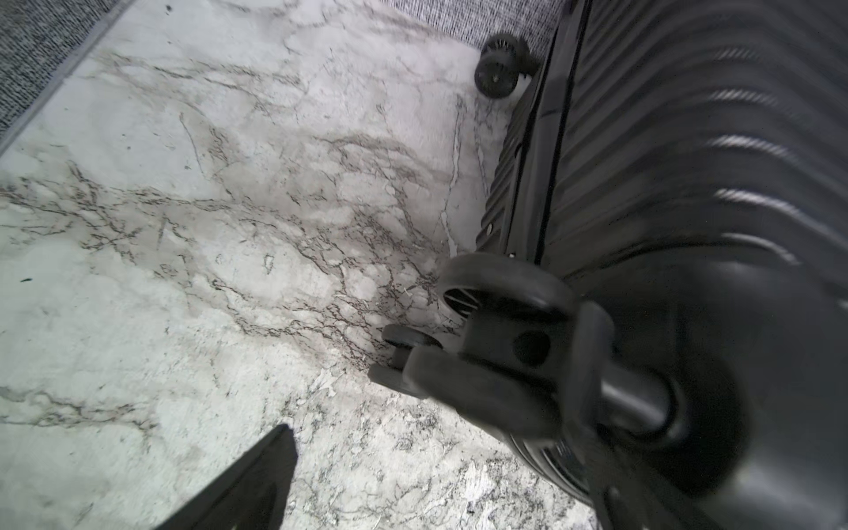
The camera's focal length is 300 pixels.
From the fingertips, the distance to the wheel at x=496, y=74 comes to 36 cm.
